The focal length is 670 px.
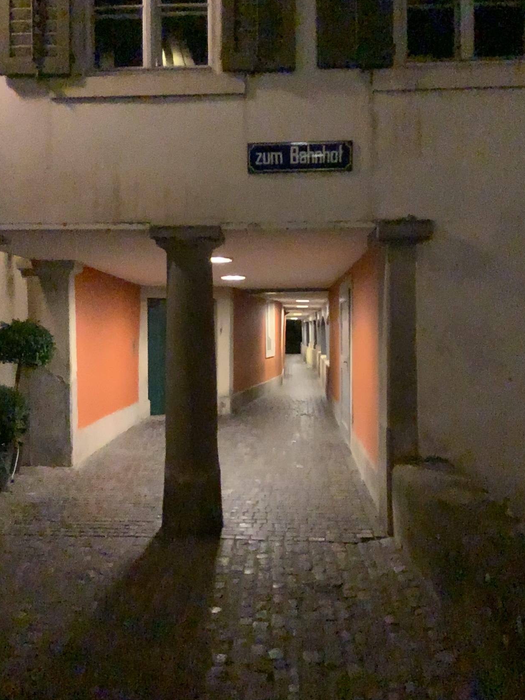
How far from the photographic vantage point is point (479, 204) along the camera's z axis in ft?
15.5

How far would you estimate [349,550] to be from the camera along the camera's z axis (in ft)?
14.6

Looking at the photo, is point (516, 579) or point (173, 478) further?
point (173, 478)

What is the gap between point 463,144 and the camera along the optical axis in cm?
475

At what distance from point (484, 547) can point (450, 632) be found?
0.40 meters

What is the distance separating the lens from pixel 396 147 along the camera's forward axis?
474 centimetres

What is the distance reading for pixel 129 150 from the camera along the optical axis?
484 centimetres

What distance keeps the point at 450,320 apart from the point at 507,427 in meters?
0.85

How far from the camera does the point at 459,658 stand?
115 inches

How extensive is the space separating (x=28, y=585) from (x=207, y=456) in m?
1.51

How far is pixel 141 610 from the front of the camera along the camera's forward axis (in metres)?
3.55

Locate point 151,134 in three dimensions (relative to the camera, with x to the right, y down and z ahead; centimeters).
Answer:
(-81, -156, 483)

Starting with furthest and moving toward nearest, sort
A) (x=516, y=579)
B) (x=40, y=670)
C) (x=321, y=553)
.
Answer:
(x=321, y=553), (x=40, y=670), (x=516, y=579)

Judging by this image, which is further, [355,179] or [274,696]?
[355,179]

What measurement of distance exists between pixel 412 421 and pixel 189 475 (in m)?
1.67

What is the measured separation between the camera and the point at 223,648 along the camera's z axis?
3.15 m

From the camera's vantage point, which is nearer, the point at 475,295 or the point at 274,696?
the point at 274,696

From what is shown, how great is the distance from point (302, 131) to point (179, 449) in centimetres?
248

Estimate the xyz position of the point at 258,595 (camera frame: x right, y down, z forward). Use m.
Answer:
(-0.02, 1.37, 3.75)

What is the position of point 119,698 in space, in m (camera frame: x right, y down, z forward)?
(-0.58, 1.42, 2.73)

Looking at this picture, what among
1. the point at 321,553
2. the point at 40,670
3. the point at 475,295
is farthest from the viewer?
the point at 475,295

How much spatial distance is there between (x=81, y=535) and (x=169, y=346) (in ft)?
4.82

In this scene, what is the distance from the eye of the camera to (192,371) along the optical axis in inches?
192
